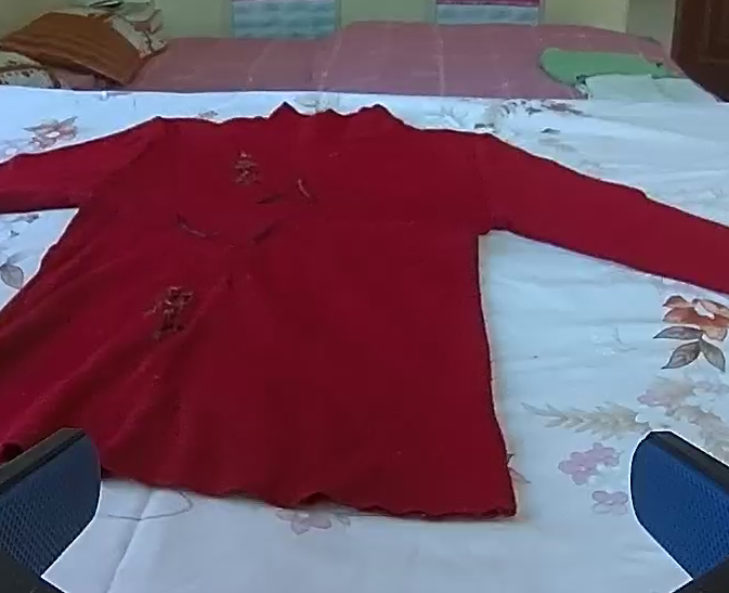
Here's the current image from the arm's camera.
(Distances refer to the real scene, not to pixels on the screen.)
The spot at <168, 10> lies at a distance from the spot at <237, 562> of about 103.6 in.
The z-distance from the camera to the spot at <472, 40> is 81.3 in.
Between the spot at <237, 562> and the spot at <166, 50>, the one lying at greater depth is the spot at <166, 50>.
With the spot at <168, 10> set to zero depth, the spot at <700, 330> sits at -85.7 in.
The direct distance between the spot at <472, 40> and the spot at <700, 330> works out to 69.7 in.
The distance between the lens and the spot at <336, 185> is 24.5 in.
